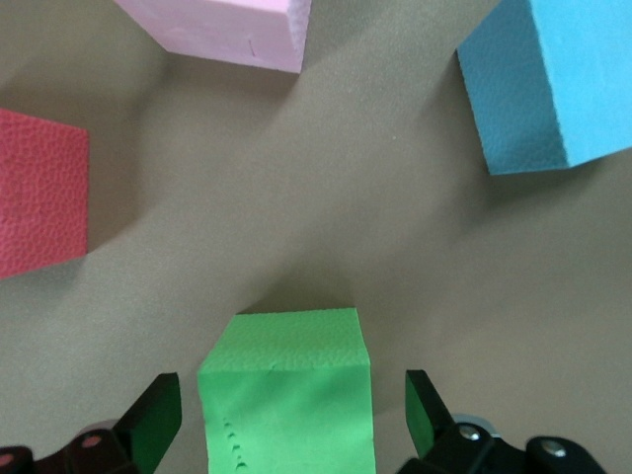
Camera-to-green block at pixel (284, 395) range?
5.0 inches from the camera.
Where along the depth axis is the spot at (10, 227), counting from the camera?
Depth: 5.3 inches.
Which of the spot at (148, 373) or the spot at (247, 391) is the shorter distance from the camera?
It's the spot at (247, 391).
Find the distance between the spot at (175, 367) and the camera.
About 7.6 inches from the camera.
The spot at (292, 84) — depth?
It's 6.8 inches away.
